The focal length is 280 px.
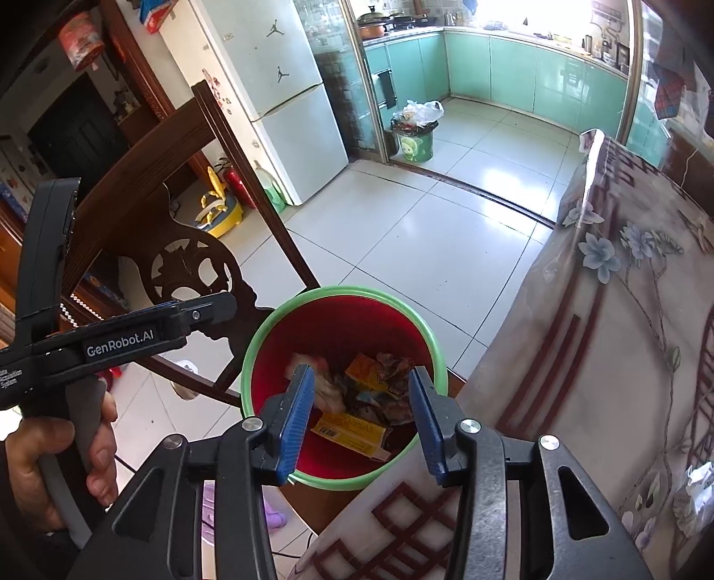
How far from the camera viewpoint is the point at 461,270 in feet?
3.595

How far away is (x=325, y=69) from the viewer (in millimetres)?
1207

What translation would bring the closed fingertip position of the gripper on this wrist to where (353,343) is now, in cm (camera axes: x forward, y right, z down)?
(32.3, -0.9, 3.3)

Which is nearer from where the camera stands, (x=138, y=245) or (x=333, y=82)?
(x=138, y=245)

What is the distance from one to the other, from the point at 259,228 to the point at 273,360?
138.3cm

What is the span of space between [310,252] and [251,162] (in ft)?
2.328

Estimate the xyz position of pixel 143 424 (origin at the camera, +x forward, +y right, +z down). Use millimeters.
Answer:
(1089, -1212, 690)

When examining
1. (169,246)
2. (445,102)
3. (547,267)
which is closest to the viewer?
(547,267)

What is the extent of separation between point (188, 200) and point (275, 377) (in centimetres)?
245.1

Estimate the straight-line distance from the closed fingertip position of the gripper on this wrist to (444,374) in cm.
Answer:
16.3

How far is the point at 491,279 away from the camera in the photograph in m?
1.039

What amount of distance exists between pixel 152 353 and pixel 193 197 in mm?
2621

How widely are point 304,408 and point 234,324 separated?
466 millimetres

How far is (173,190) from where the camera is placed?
7.007 ft

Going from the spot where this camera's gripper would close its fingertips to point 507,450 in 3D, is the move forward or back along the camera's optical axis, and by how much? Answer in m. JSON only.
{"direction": "back", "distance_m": 0.063}

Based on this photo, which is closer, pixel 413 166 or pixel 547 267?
pixel 547 267

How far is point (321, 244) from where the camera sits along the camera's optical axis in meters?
1.356

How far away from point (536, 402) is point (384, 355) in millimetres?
283

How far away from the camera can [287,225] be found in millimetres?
1501

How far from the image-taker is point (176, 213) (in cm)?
203.1

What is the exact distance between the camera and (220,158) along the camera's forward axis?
4.832ft

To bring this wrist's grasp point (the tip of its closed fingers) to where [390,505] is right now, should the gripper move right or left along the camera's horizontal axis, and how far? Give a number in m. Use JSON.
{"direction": "right", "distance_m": 0.023}

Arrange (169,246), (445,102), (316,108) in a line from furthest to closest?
(445,102) > (316,108) > (169,246)

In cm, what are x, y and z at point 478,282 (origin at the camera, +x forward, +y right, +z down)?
(104.8, 49.0, -7.9)

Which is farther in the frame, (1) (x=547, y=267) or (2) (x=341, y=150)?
(2) (x=341, y=150)

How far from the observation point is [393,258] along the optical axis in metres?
1.208

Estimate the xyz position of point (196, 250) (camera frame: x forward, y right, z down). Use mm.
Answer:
(395, -268, -85)
